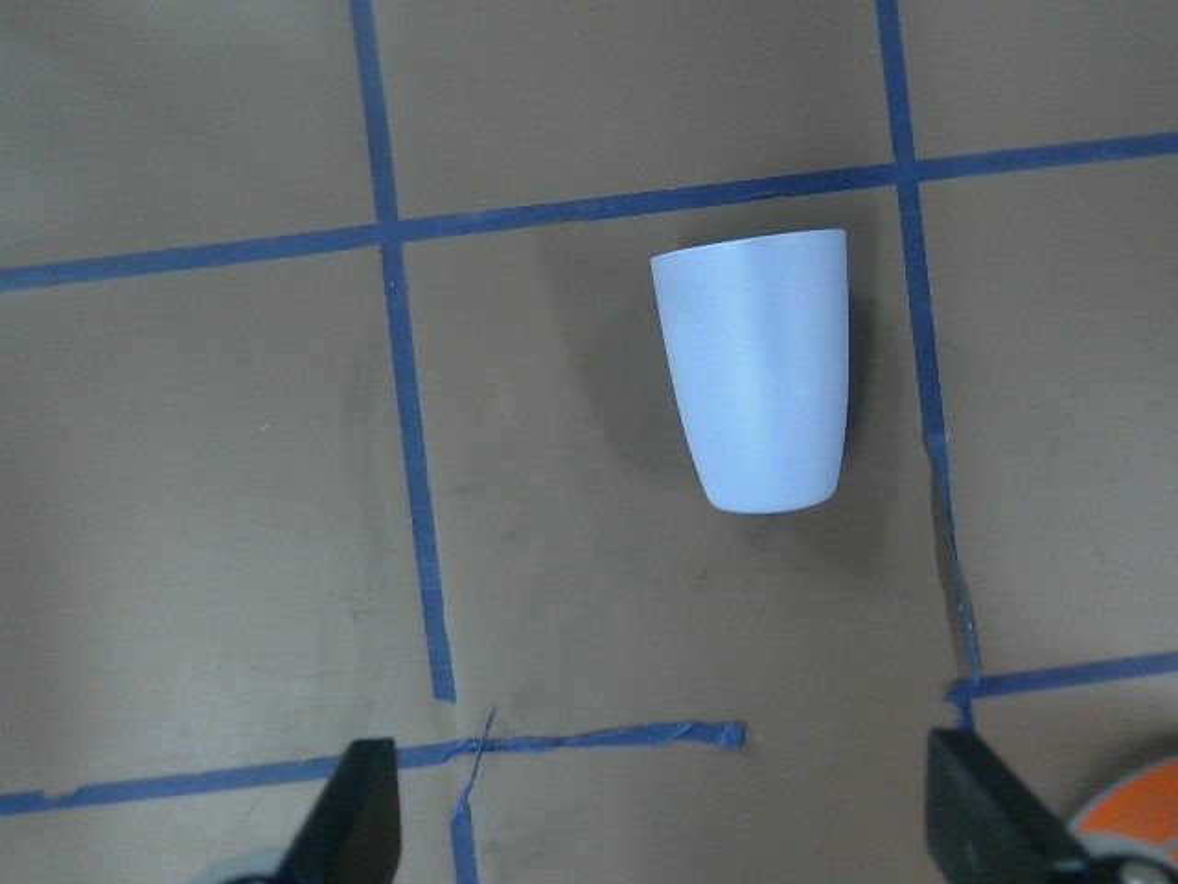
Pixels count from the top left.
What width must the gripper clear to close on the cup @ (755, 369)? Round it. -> 7 cm
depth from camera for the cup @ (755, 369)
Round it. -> 32 cm
